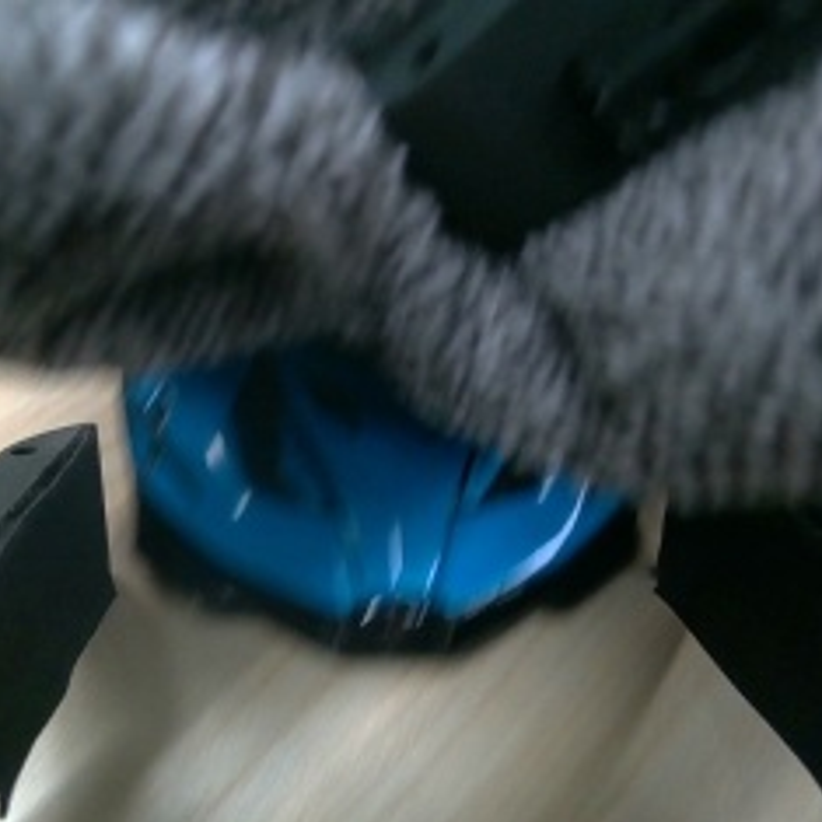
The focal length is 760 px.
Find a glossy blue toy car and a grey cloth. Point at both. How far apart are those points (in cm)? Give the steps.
Glossy blue toy car: at (337, 515), depth ~ 8.2 cm
Grey cloth: at (697, 306), depth ~ 5.1 cm
Offset in the image plane ~ 2.9 cm
Depth offset = 8.2 - 5.1 = 3.1 cm
Distance = sqrt(offset in the image plane**2 + depth offset**2) = sqrt(2.9**2 + 3.1**2) = 4.2 cm
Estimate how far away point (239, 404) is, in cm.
8.1
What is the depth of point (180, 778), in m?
0.092
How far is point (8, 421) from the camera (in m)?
0.116
